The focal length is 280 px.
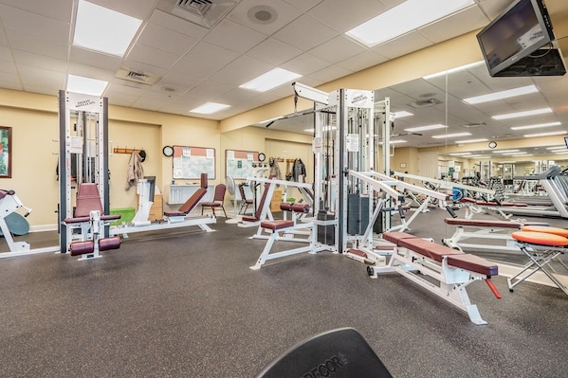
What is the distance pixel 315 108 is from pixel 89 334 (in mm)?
3758

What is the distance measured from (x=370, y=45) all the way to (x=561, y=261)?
336cm

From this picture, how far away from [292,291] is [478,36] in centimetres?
326

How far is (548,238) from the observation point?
2.31 metres

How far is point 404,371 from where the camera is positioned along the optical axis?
149 cm

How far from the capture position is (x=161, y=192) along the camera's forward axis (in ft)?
24.3

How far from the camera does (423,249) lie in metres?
2.34

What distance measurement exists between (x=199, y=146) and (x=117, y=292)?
5.95m

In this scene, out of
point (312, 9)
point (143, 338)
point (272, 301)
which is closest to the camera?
point (143, 338)

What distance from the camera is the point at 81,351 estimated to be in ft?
5.52

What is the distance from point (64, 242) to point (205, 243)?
199 cm

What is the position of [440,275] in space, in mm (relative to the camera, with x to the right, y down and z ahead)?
(1284, 708, 2247)

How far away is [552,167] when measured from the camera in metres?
3.12

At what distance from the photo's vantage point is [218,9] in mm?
3059

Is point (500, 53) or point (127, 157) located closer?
point (500, 53)

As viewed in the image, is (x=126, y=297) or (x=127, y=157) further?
(x=127, y=157)

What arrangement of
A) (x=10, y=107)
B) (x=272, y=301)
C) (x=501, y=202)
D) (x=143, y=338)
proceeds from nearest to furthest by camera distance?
(x=143, y=338) → (x=272, y=301) → (x=501, y=202) → (x=10, y=107)

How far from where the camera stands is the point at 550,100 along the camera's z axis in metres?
3.14

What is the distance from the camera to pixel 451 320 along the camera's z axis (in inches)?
80.2

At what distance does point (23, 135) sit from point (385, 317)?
7496 millimetres

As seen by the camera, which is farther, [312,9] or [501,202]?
[501,202]

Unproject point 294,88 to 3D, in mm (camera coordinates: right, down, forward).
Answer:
(137, -1308, 3587)

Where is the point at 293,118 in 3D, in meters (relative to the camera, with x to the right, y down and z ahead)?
(0.23, -1.71, 6.71)
